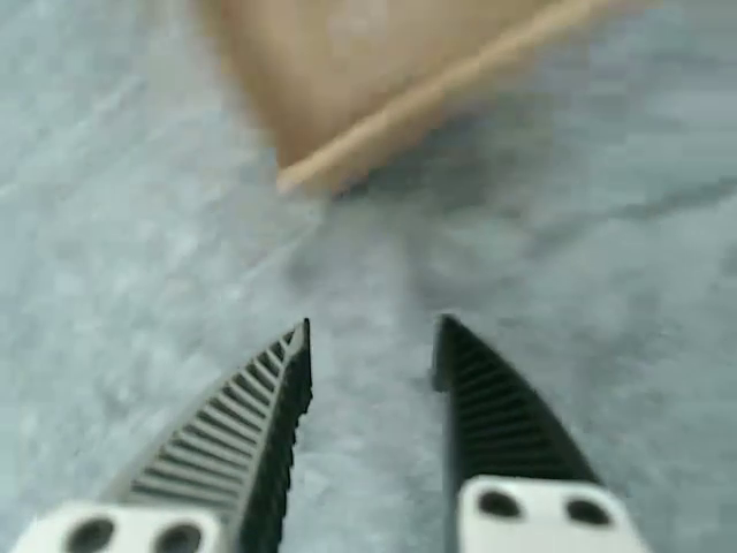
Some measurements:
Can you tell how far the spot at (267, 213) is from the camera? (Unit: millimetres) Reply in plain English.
About 192 mm from the camera.
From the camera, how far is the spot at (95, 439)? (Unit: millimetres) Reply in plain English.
It's roughly 212 mm from the lens.
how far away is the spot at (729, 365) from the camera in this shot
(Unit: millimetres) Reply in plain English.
The spot at (729, 365) sits about 179 mm away.
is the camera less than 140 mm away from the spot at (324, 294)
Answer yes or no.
No
